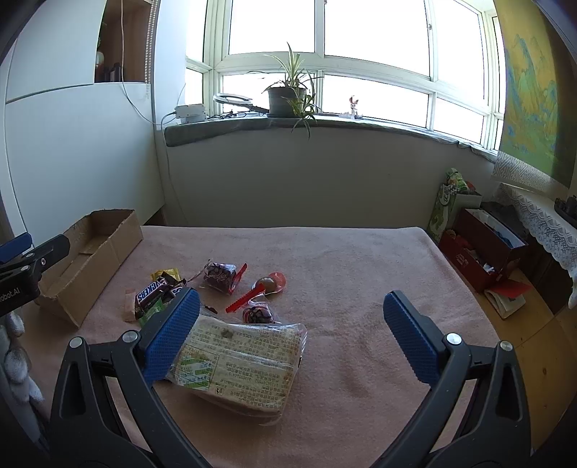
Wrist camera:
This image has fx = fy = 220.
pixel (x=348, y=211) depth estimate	85.7 centimetres
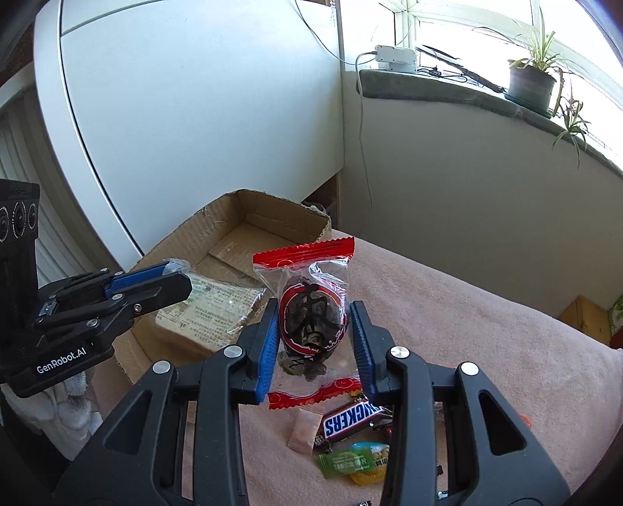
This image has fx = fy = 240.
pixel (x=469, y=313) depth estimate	22.1 centimetres
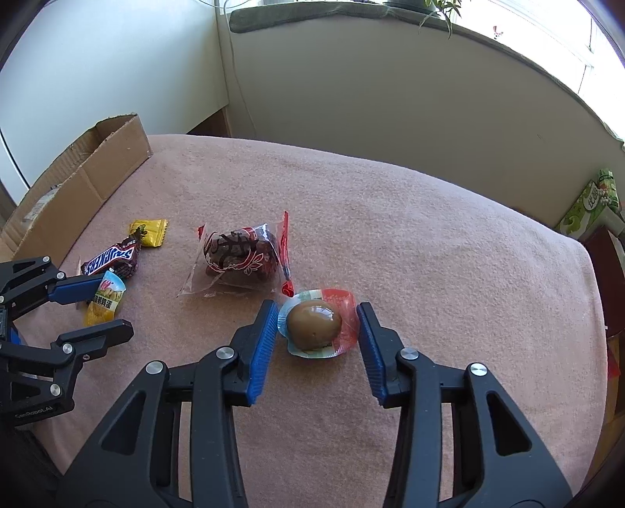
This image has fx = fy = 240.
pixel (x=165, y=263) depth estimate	15.7 centimetres
